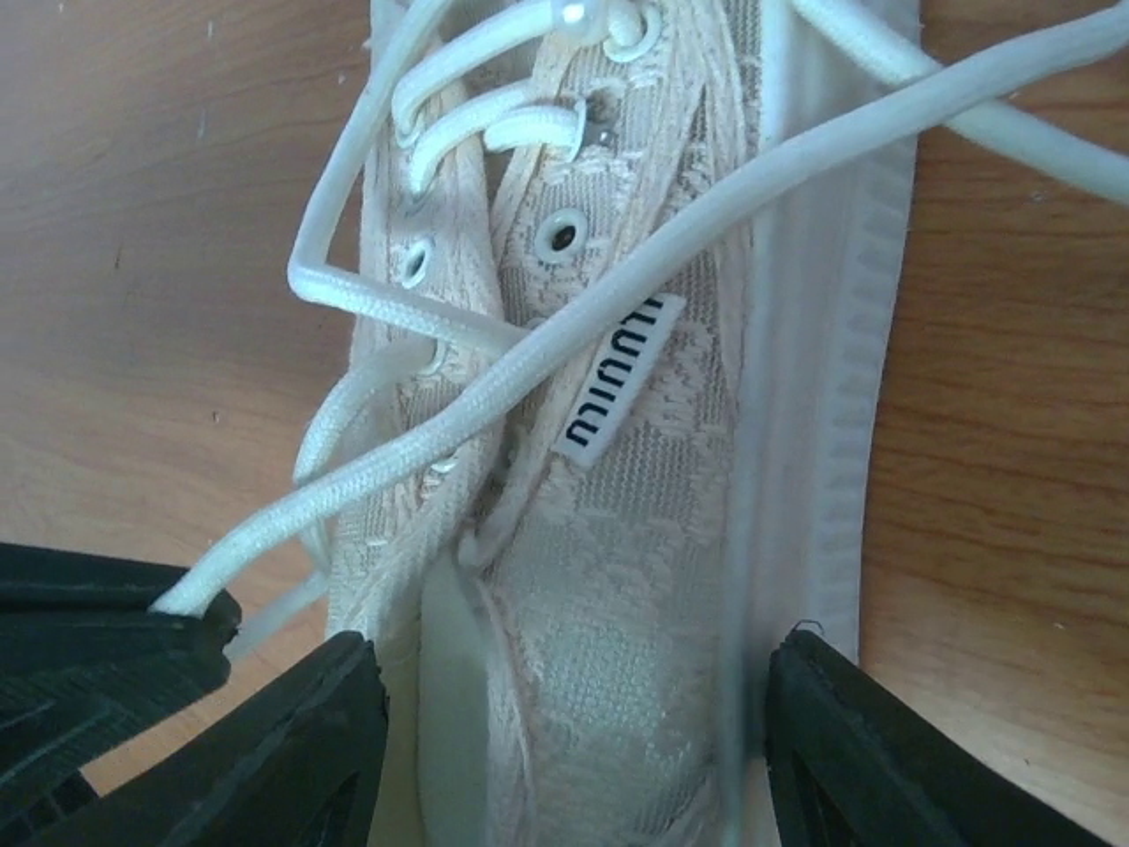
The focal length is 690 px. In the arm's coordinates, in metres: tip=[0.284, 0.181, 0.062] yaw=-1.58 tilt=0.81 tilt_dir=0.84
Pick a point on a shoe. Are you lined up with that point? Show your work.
Shoe: pixel (586, 450)
Spot straight below the gripper: (572, 667)
Gap right in the picture ≈ 0.007 m
Gap up in the picture ≈ 0.030 m
Picture right, in the arm's axes = (cos(yaw), sin(yaw)) = (cos(-1.58), sin(-1.58)) = (-0.009, -1.000)
Picture up, in the arm's axes = (-sin(yaw), cos(yaw)) = (1.000, -0.009)
Move = gap right * picture right + gap up * picture up = 0.007 * (-0.009, -1.000) + 0.030 * (1.000, -0.009) = (0.030, -0.007) m
New position = tip + move = (0.284, 0.181) + (0.030, -0.007) = (0.314, 0.174) m
Length of the move = sqrt(0.030^2 + (-0.007)^2) = 0.031 m
Lined up (within 0.02 m)? 0.031 >= 0.02, so no
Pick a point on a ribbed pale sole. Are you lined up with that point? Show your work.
Ribbed pale sole: pixel (829, 242)
Spot straight below the gripper: (572, 667)
Gap right in the picture ≈ 0.027 m
Gap up in the picture ≈ 0.060 m
Picture right, in the arm's axes = (cos(yaw), sin(yaw)) = (cos(-1.58), sin(-1.58)) = (-0.009, -1.000)
Picture up, in the arm's axes = (-sin(yaw), cos(yaw)) = (1.000, -0.009)
Move = gap right * picture right + gap up * picture up = 0.027 * (-0.009, -1.000) + 0.060 * (1.000, -0.009) = (0.060, -0.028) m
New position = tip + move = (0.284, 0.181) + (0.060, -0.028) = (0.344, 0.153) m
Length of the move = sqrt(0.060^2 + (-0.028)^2) = 0.066 m
Lined up (within 0.02 m)? 0.066 >= 0.02, so no
